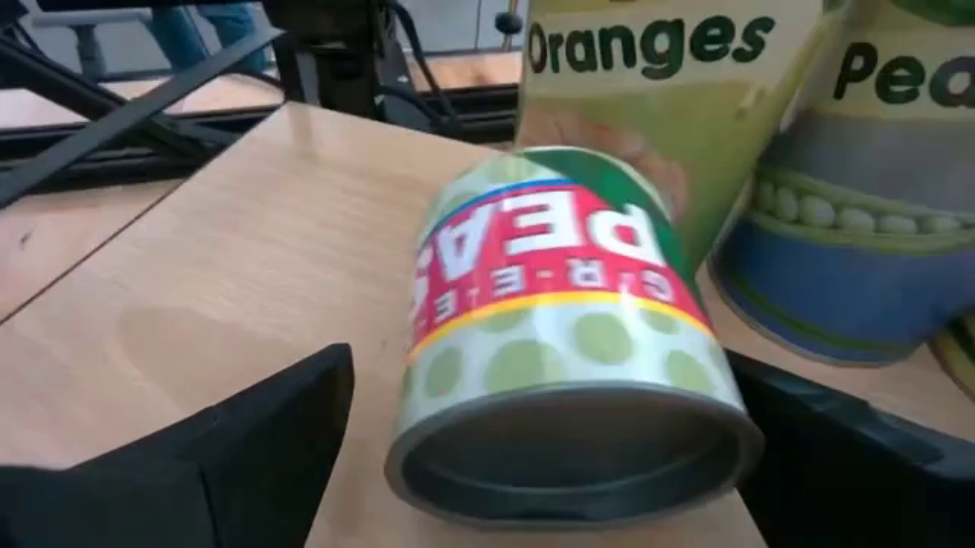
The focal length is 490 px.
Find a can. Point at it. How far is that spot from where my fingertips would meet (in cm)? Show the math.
Where the fingertips would meet: pixel (531, 361), depth ≈ 10.9 cm
Can: pixel (576, 426), depth ≈ 9.1 cm
Forward = object depth − fingertip depth = 9.1 − 10.9 = -1.8 cm
Right of the fingertips ≈ 0.7 cm
Down from the fingertips ≈ 0.9 cm
Total distance = √(forward² + right² + down²) = √((-1.8)² + 0.7² + 0.9²) = 2.1 cm
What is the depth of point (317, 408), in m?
0.088
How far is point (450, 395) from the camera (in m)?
0.070
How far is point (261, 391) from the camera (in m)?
0.080
